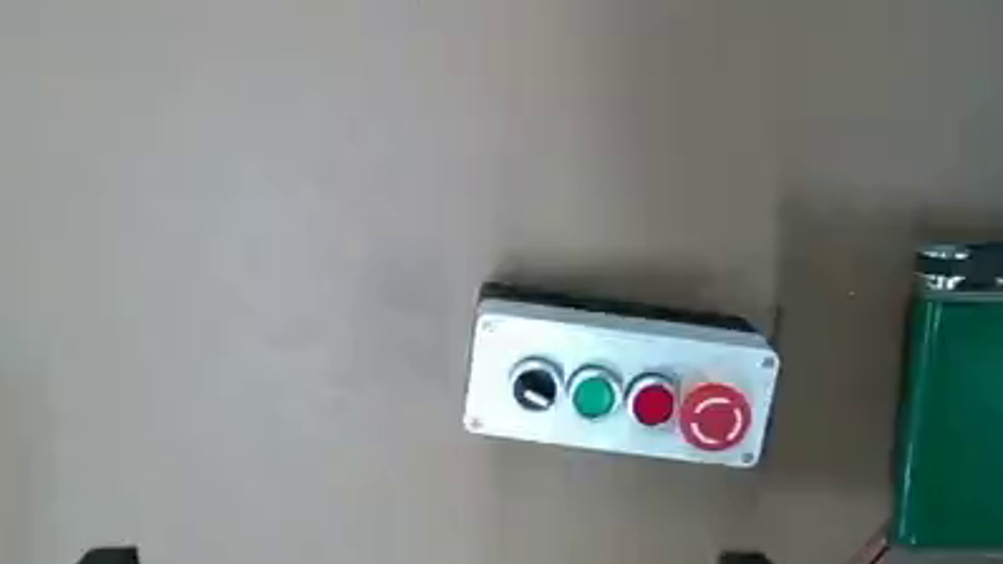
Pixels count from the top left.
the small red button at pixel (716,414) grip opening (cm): 3.9
